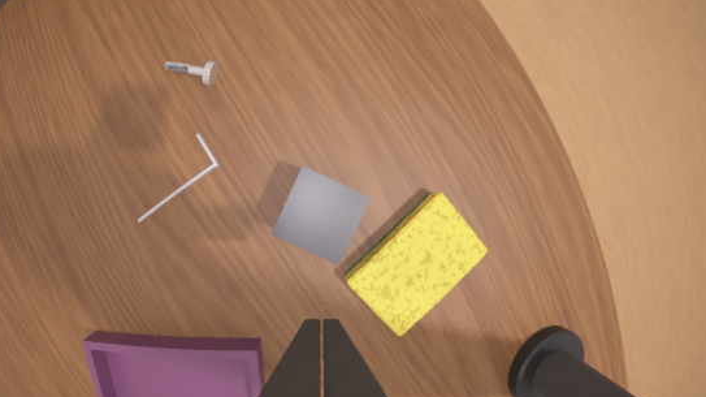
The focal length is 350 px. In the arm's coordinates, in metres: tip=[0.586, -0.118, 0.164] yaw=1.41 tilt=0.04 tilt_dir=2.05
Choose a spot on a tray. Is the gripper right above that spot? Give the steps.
Tray: at (174, 391)
Where the gripper would land: (315, 258)
Offset right in the image ≈ -0.131 m
Offset up in the image ≈ -0.126 m
Image right, in the arm's axes = (cos(yaw), sin(yaw)) = (cos(1.41), sin(1.41)) = (0.160, 0.987)
Image up, in the arm's axes = (-sin(yaw), cos(yaw)) = (-0.987, 0.160)
Move = offset right × image right + offset up × image up = -0.131 × (0.160, 0.987) + (-0.126) × (-0.987, 0.160) = (0.103, -0.149) m
Target = tip + move = (0.586, -0.118) + (0.103, -0.149) = (0.689, -0.267) m
Distance to move = √(0.103² + (-0.149)²) = 0.181 m
Lined up (within 0.02 m)? 0.181 ≥ 0.02, so no
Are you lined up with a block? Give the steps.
Block: at (320, 215)
Where the gripper would land: (315, 258)
Offset right in the image ≈ 0.003 m
Offset up in the image ≈ 0.038 m
Image right, in the arm's axes = (cos(yaw), sin(yaw)) = (cos(1.41), sin(1.41)) = (0.160, 0.987)
Image up, in the arm's axes = (-sin(yaw), cos(yaw)) = (-0.987, 0.160)
Move = offset right × image right + offset up × image up = 0.003 × (0.160, 0.987) + 0.038 × (-0.987, 0.160) = (-0.037, 0.009) m
Target = tip + move = (0.586, -0.118) + (-0.037, 0.009) = (0.549, -0.109) m
Distance to move = √((-0.037)² + 0.009²) = 0.038 m
Lined up (within 0.02 m)? 0.038 ≥ 0.02, so no
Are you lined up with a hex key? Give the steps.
Hex key: at (189, 182)
Where the gripper would land: (315, 258)
Offset right in the image ≈ -0.099 m
Offset up in the image ≈ 0.061 m
Image right, in the arm's axes = (cos(yaw), sin(yaw)) = (cos(1.41), sin(1.41)) = (0.160, 0.987)
Image up, in the arm's axes = (-sin(yaw), cos(yaw)) = (-0.987, 0.160)
Move = offset right × image right + offset up × image up = -0.099 × (0.160, 0.987) + 0.061 × (-0.987, 0.160) = (-0.076, -0.088) m
Target = tip + move = (0.586, -0.118) + (-0.076, -0.088) = (0.510, -0.206) m
Distance to move = √((-0.076)² + (-0.088)²) = 0.116 m
Lined up (within 0.02 m)? 0.116 ≥ 0.02, so no
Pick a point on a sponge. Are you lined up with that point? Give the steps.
Sponge: at (416, 263)
Where the gripper would land: (315, 258)
Offset right in the image ≈ 0.074 m
Offset up in the image ≈ 0.000 m
Image right, in the arm's axes = (cos(yaw), sin(yaw)) = (cos(1.41), sin(1.41)) = (0.160, 0.987)
Image up, in the arm's axes = (-sin(yaw), cos(yaw)) = (-0.987, 0.160)
Move = offset right × image right + offset up × image up = 0.074 × (0.160, 0.987) + 0.000 × (-0.987, 0.160) = (0.012, 0.073) m
Target = tip + move = (0.586, -0.118) + (0.012, 0.073) = (0.598, -0.045) m
Distance to move = √(0.012² + 0.073²) = 0.074 m
Lined up (within 0.02 m)? 0.074 ≥ 0.02, so no
